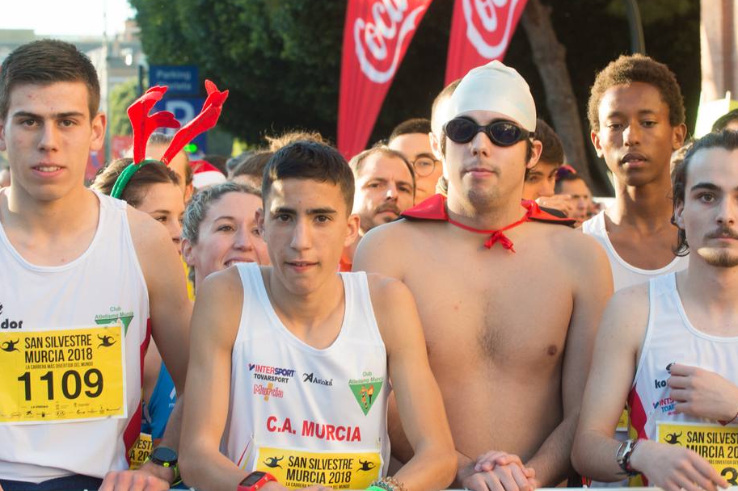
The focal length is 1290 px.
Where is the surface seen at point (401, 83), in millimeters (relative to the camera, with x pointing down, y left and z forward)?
(-3430, -684, 27197)

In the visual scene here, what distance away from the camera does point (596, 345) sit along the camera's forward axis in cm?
359

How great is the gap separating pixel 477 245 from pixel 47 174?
1.31 meters

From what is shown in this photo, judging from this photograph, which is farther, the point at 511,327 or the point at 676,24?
the point at 676,24

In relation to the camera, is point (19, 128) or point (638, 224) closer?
point (19, 128)

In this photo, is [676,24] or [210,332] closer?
[210,332]

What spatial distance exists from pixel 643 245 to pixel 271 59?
26424 mm

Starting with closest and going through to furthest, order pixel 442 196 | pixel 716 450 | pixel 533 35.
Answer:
pixel 716 450, pixel 442 196, pixel 533 35

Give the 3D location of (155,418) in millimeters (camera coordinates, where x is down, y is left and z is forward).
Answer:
(577, 710, 4336)

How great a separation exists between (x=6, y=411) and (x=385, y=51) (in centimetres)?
833

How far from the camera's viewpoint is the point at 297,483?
3.39m

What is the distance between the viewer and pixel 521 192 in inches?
158

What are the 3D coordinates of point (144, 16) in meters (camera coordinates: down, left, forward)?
(-6.57, 6.43, 37.11)

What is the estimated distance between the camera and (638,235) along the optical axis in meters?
4.63

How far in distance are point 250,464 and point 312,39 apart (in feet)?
81.9

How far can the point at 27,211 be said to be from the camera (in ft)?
11.9

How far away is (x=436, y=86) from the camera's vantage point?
89.5ft

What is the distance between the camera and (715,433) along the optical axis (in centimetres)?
342

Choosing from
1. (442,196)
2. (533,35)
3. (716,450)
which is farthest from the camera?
(533,35)

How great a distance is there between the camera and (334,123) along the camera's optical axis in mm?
30513

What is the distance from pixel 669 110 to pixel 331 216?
1718 mm

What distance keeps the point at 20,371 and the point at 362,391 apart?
36.3 inches

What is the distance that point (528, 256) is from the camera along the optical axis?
399cm
